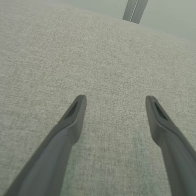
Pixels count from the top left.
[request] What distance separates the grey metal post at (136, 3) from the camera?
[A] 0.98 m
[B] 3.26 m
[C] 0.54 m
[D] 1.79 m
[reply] [C]
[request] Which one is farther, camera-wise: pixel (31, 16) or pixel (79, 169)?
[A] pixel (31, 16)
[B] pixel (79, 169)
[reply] [A]
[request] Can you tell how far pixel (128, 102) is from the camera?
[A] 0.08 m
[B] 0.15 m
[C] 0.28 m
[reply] [B]
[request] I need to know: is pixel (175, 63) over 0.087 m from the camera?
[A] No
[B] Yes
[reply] [B]
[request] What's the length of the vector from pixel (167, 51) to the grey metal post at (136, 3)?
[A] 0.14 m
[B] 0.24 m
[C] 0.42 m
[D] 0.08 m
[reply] [C]
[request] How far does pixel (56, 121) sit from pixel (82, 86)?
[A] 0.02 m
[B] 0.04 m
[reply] [B]
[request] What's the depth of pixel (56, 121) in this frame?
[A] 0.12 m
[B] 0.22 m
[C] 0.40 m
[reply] [A]
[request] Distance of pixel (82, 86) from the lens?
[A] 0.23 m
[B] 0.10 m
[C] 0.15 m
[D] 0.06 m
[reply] [C]
